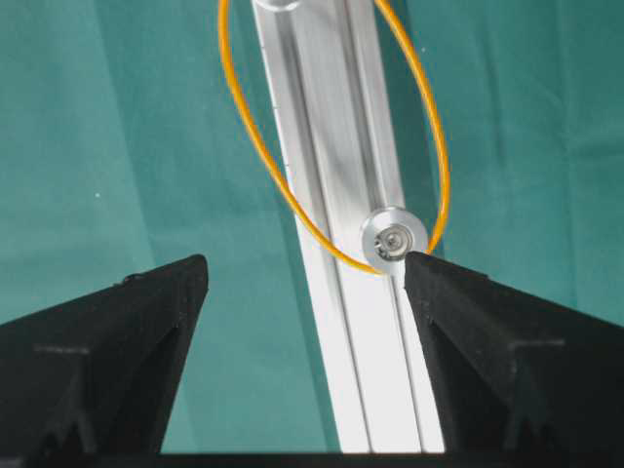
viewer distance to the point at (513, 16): 340 mm
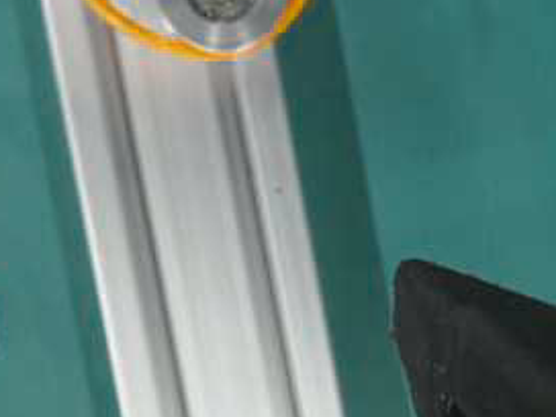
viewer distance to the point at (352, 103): 385 mm
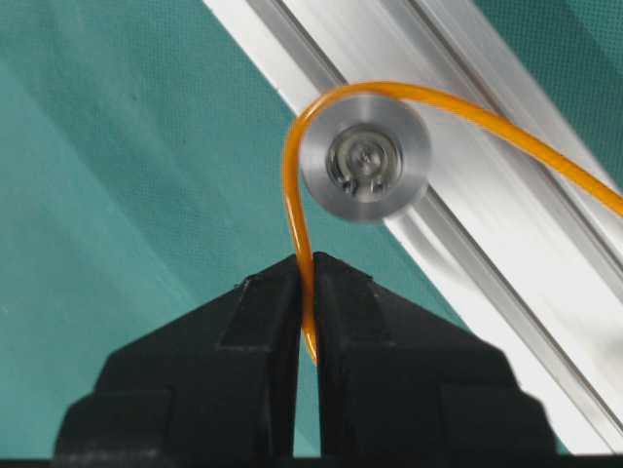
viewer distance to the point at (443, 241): 192 mm
